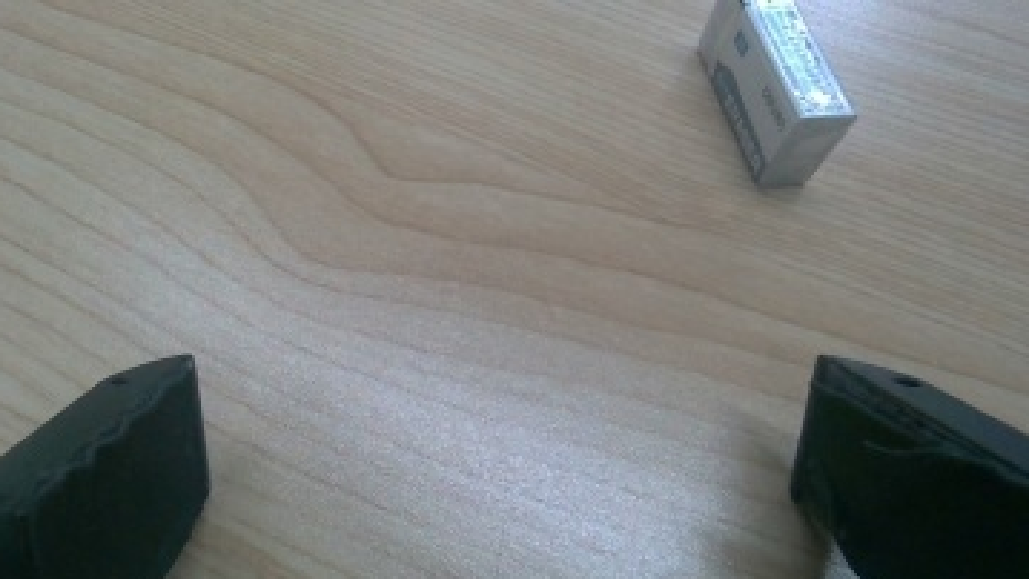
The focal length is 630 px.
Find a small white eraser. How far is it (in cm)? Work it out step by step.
Location: (783, 104)
Edge pixels: (722, 108), (824, 63)
Apparent size = √((824 − 722)² + (108 − 63)²) = 111 px
Actual size ≈ 2.1 cm
Depth = focal length × actual size ÷ apparent size = 630 × 2.1 ÷ 111 = 11.9 cm
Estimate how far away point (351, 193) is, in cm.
12.4
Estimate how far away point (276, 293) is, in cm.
11.4
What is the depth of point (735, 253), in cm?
11.7
